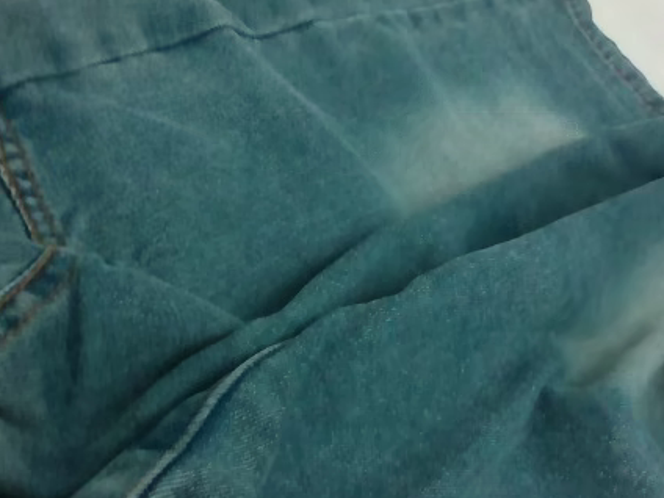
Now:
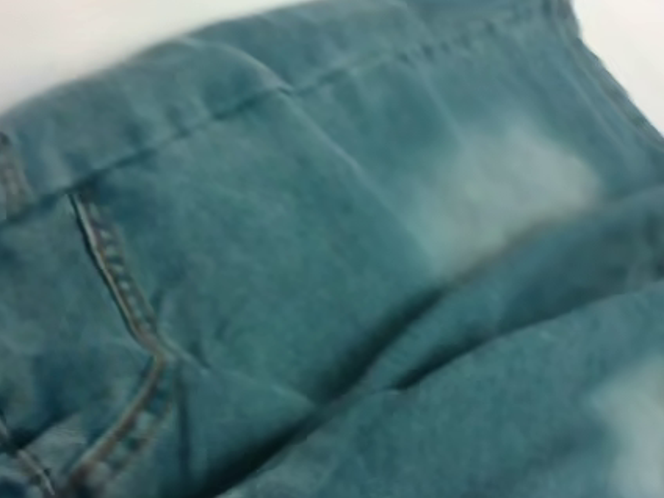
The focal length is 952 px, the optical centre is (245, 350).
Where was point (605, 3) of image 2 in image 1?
out of view
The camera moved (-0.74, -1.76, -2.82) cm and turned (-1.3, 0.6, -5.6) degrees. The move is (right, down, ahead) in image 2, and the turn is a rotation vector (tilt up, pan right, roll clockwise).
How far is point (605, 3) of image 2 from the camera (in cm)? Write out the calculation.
Same point in image 1: out of view, so can't triangulate
Depth ≈ 60.6 cm
